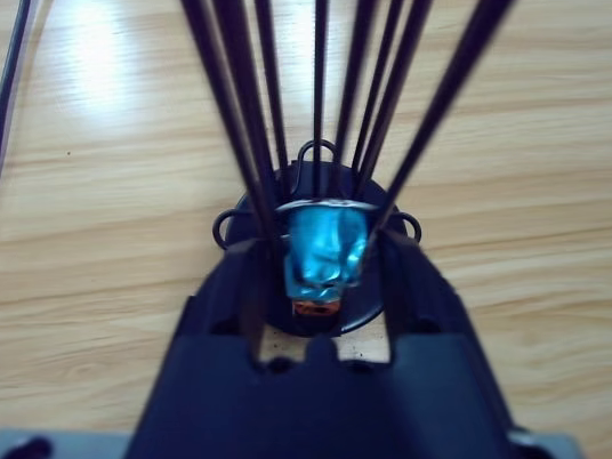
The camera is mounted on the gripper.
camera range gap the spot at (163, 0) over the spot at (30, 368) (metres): 0.096
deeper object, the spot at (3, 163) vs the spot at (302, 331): spot at (3, 163)
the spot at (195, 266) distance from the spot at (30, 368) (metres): 0.103
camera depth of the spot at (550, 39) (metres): 0.276
